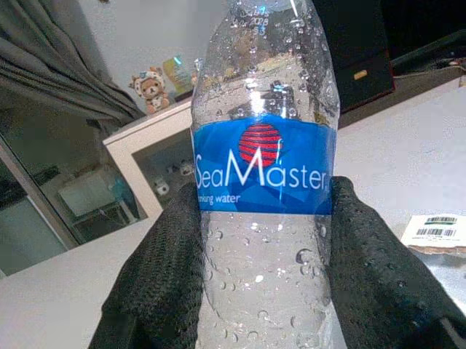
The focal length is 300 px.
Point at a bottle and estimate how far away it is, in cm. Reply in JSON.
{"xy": [266, 109], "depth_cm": 8.1}
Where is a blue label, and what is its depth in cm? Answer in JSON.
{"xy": [267, 163], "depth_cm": 7.7}
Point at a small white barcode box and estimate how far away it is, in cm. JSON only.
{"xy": [435, 233], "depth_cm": 27.4}
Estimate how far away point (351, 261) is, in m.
0.071
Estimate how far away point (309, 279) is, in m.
0.080
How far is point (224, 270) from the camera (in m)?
0.081
